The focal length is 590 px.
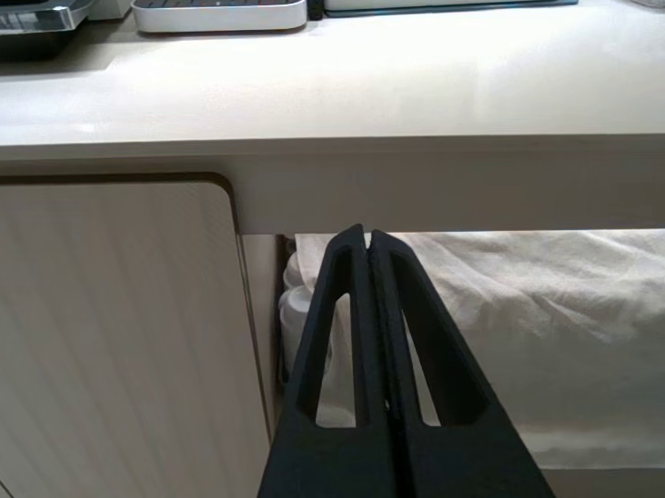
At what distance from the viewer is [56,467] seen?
809 mm

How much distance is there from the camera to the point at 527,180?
50.7 centimetres

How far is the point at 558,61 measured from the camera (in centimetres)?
58.3

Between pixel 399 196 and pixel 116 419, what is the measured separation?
0.469 meters

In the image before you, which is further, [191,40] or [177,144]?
[191,40]

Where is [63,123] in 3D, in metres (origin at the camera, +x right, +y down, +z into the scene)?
(-0.231, -0.108, 0.505)

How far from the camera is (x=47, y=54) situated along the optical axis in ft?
1.992

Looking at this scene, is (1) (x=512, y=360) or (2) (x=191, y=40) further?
(1) (x=512, y=360)

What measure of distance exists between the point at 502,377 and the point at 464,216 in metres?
0.370

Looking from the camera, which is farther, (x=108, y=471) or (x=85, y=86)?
(x=108, y=471)

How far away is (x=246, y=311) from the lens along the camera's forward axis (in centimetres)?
59.7

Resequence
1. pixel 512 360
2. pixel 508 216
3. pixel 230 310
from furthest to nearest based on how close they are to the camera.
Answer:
1. pixel 512 360
2. pixel 230 310
3. pixel 508 216

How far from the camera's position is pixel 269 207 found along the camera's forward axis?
53.0 centimetres

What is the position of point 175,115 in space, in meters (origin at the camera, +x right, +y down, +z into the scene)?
(-0.135, -0.115, 0.510)

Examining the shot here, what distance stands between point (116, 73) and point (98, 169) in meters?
0.138

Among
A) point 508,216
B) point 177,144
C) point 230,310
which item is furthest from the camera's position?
point 230,310

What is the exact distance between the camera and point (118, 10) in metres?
0.673

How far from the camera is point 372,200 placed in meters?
0.522

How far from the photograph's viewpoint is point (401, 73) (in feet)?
1.860

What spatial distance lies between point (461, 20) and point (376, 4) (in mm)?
98

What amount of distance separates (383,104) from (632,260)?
0.491m

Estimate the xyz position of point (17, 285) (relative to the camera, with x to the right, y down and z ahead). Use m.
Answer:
(-0.310, 0.036, 0.572)

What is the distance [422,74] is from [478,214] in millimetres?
144
